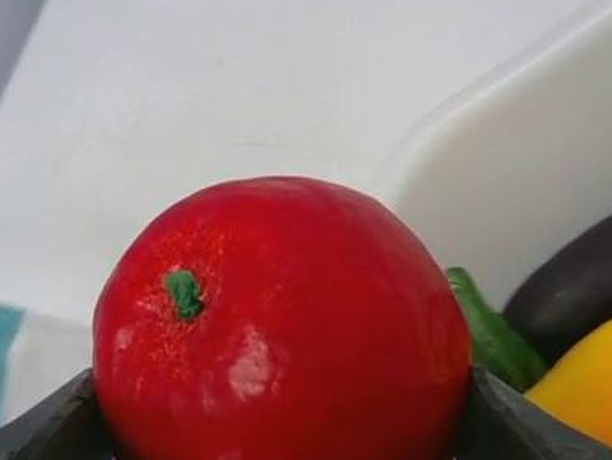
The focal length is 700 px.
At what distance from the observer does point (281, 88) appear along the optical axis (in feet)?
1.81

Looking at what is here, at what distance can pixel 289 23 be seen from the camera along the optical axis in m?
0.58

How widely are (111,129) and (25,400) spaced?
26.1cm

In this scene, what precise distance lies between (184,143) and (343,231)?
48.9 cm

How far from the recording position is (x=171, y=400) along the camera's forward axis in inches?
4.31

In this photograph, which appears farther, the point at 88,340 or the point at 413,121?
the point at 88,340

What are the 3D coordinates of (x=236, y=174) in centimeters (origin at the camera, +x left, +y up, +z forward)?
(5.6, 4.2, 53.9)

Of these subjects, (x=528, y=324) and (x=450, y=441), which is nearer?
(x=450, y=441)

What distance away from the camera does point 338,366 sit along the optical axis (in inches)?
4.29

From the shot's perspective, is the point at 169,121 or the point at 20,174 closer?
the point at 169,121

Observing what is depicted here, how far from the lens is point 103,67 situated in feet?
2.34

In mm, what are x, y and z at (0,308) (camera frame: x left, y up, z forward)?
(290, -73, 643)

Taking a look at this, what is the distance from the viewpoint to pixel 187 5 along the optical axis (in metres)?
0.67

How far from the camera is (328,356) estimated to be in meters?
0.11

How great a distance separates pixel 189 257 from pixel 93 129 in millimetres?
602

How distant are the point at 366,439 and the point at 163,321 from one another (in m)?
0.04

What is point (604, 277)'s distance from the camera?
308mm
